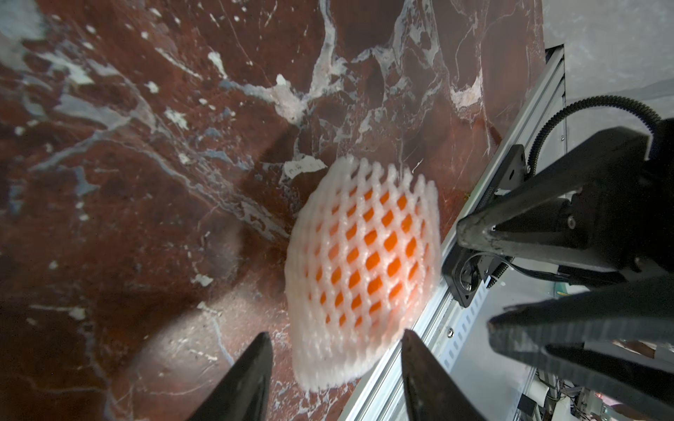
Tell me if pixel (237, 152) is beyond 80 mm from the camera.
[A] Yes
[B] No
A
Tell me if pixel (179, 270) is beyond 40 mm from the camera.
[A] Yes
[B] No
A
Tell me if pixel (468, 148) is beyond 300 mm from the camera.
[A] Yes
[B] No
B
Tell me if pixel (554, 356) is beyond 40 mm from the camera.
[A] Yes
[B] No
A
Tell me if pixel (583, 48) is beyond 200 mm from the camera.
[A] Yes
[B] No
A
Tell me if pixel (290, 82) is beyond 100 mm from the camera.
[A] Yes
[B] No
A
